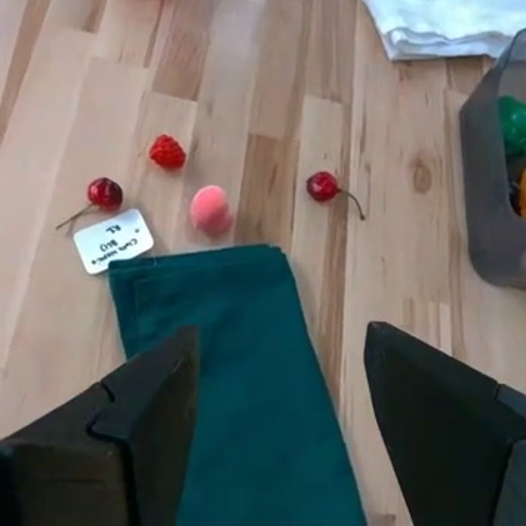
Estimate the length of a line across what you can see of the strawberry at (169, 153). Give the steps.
Physical size ≈ 2.8 cm
Edge pixels: (151, 143), (184, 163)
Size in pixels = √((184 - 151)² + (163 - 143)²) = 39 px
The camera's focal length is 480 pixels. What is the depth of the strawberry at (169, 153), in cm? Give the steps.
Depth = focal length × physical size / size in pixels = 480 × 2.8 / 39 = 34.5 cm
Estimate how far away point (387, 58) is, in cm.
44.7
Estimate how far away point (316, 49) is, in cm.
43.4
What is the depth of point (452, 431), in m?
0.071
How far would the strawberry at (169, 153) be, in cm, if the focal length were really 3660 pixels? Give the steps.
Depth = focal length × physical size / size in pixels = 3660 × 2.8 / 39 = 262.8 cm
